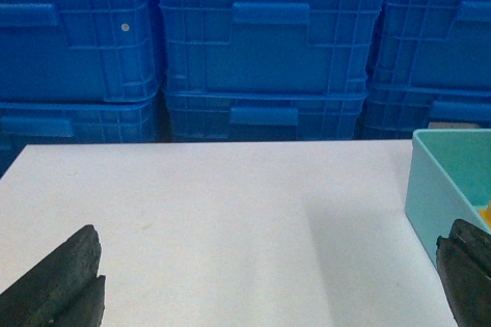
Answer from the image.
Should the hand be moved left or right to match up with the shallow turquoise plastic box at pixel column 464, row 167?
right
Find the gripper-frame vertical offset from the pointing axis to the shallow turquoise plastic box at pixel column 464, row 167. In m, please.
0.195 down
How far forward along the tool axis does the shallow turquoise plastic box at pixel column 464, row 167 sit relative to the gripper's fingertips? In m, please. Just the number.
0.302
